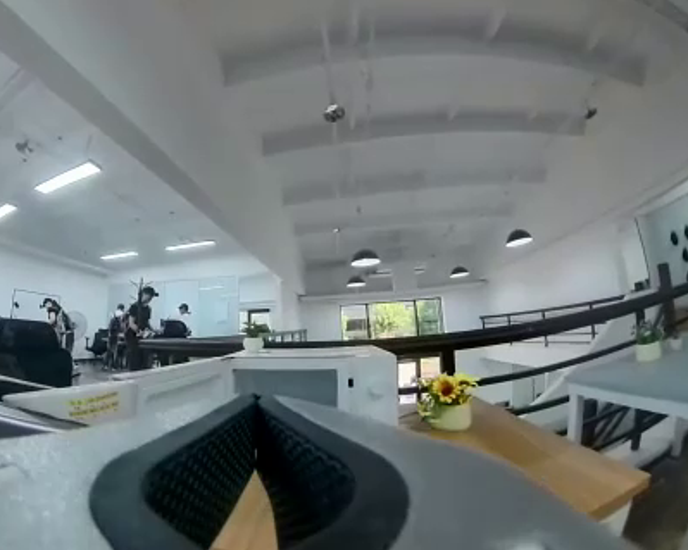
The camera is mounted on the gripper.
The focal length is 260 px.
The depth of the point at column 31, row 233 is 2.8 m.
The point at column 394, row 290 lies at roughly 6.6 m from the camera.
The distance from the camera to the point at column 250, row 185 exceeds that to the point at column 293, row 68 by 0.9 m.
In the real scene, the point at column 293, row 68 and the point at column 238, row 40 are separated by 0.6 m, point to point.
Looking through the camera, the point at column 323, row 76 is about 2.6 m away.
